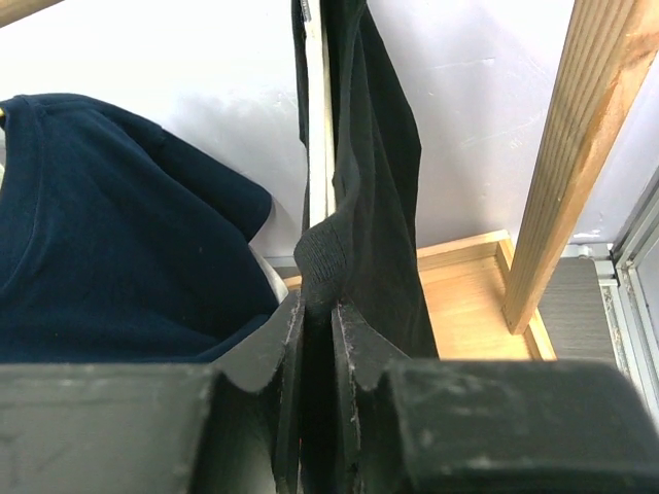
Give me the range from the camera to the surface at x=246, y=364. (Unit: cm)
around 8.1 cm
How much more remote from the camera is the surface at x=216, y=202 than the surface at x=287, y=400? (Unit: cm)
around 41.8 cm
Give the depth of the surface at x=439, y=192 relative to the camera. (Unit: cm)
around 54.7 cm
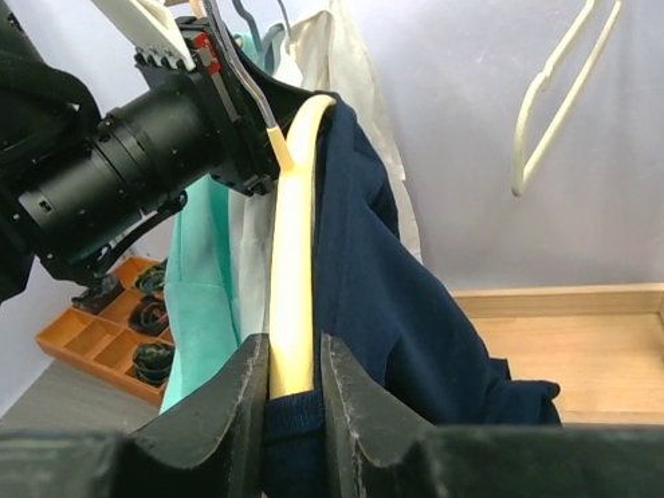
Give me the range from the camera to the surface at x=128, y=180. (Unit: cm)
around 27.1 cm
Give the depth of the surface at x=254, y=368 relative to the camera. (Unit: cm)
around 11.5 cm
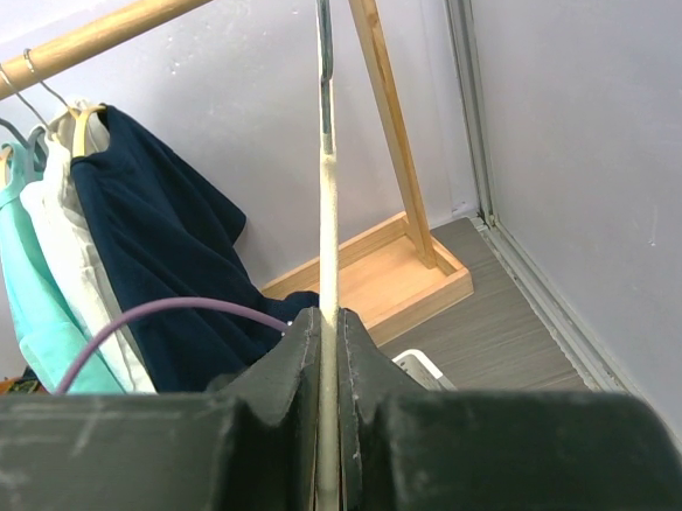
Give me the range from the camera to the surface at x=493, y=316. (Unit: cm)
around 73.8 cm
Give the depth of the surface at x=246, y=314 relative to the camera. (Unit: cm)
around 61.8 cm
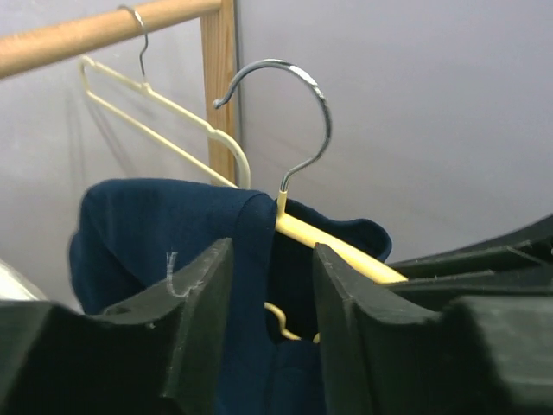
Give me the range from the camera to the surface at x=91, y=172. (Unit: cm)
around 61.2 cm
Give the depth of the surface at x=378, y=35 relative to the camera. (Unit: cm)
around 51.2 cm
